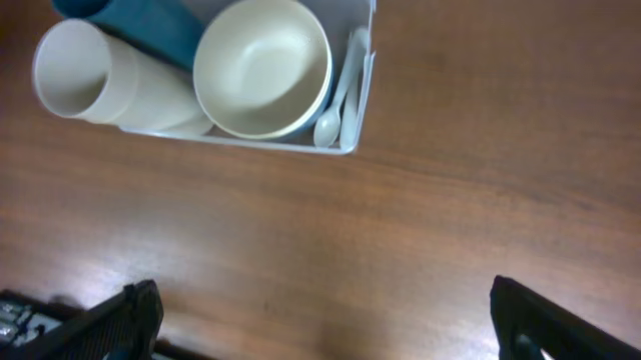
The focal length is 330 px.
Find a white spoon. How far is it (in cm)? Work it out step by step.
Pixel: (328, 124)
Edges: (320, 147), (363, 27)
Apparent span = sqrt((363 - 320)^2 + (147 - 27)^2) = 127 px
Real span ≈ 16.1 cm
Depth = focal length * real span / apparent span = 330 * 16.1 / 127 = 41.8 cm
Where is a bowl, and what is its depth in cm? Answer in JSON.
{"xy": [263, 65], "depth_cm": 44.2}
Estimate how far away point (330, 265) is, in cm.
44.5
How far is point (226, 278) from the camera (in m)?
0.480
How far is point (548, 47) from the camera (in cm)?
39.3
